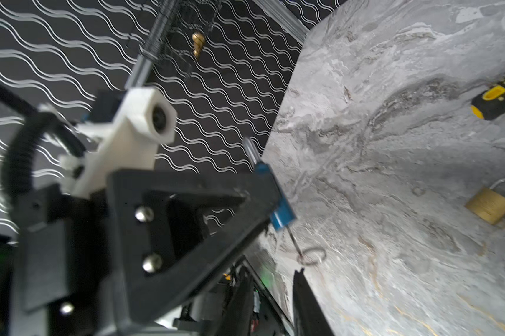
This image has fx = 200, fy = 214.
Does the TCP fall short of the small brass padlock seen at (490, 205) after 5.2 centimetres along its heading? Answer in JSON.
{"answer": true}
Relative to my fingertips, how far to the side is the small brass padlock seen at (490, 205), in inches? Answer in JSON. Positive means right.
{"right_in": 8}
